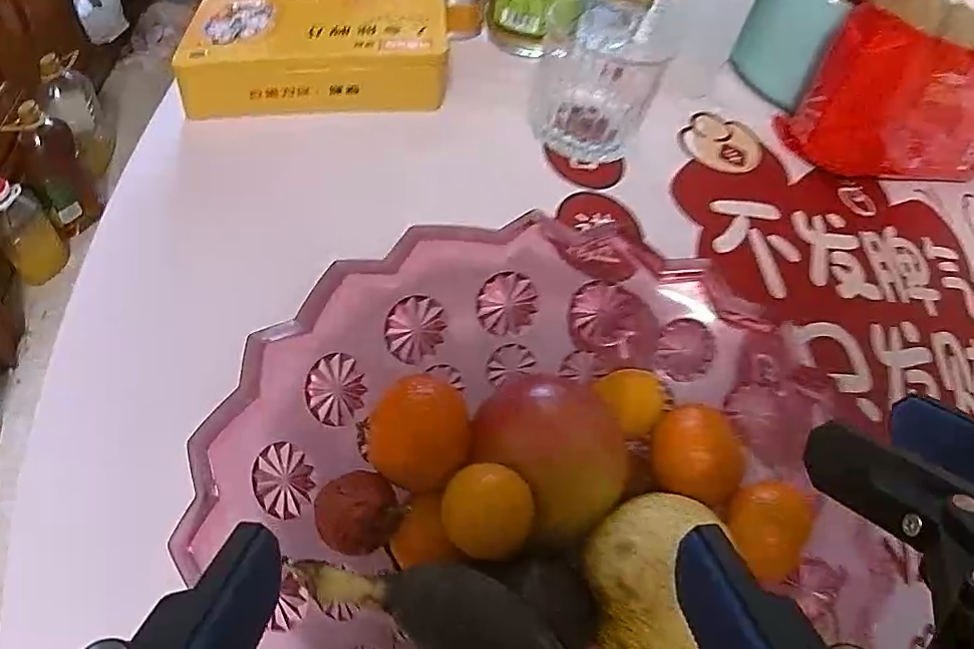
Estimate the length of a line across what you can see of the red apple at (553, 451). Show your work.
Actual size ≈ 6.4 cm
Opposite edges: (501, 385), (605, 516)
Apparent size = √((605 − 501)² + (516 − 385)²) = 167 px
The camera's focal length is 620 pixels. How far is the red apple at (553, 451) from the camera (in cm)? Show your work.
Distance from the camera = focal length × actual size / apparent size = 620 × 6.4 / 167 = 23.8 cm
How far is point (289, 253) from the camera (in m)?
0.326
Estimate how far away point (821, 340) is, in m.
0.342
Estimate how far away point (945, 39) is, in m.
0.298
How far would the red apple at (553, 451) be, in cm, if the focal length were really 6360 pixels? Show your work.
Distance from the camera = focal length × actual size / apparent size = 6360 × 6.4 / 167 = 243.7 cm
